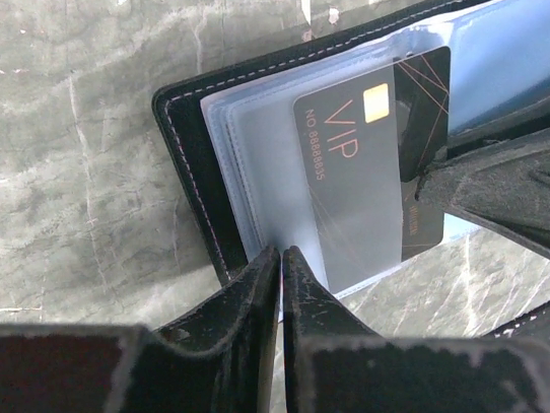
(1) Which border of the image, left or right, is farther from the card holder at (177,109)?
Solution: right
(2) Suppose I mirror this picture across its horizontal axis. Would the card holder at (177,109) then appear on the right or left?
Solution: left
